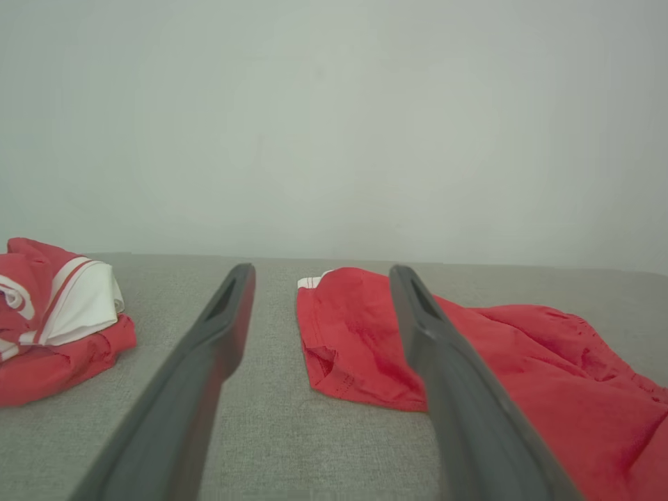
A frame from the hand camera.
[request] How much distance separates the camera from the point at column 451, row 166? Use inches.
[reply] 25.0
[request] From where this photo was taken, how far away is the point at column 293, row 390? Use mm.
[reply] 252
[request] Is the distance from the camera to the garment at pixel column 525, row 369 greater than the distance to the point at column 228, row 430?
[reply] Yes
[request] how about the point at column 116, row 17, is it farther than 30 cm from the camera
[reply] Yes
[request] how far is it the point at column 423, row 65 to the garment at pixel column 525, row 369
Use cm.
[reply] 49.5
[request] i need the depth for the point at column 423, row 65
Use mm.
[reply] 563
